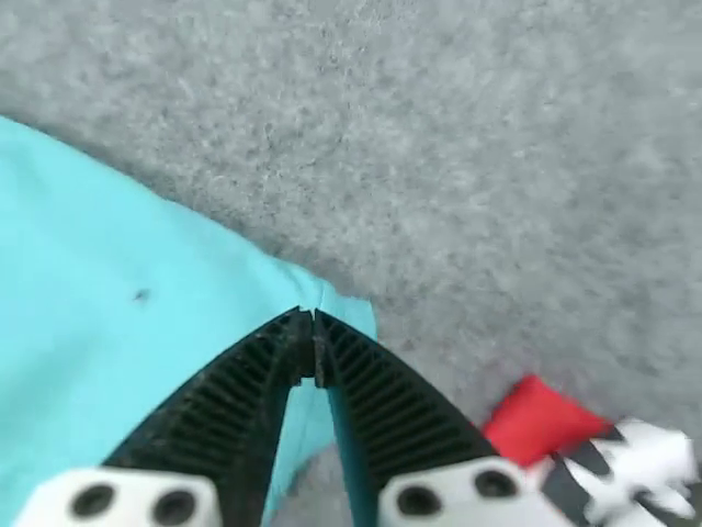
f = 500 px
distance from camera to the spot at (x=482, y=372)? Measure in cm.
19.7 cm
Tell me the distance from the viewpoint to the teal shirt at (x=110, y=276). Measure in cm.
15.9 cm
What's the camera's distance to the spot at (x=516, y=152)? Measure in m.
0.183 m
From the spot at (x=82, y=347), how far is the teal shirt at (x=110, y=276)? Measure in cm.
2.6 cm
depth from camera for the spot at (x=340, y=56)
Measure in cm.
16.6 cm
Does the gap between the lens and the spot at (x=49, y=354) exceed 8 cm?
Yes
